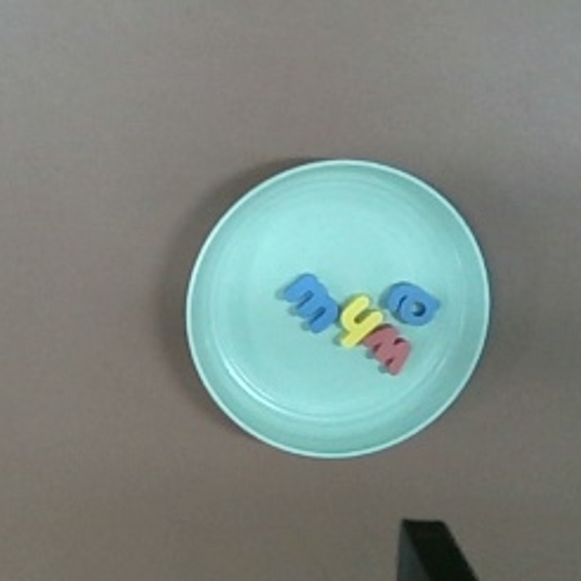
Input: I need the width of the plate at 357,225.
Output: 19.9 cm
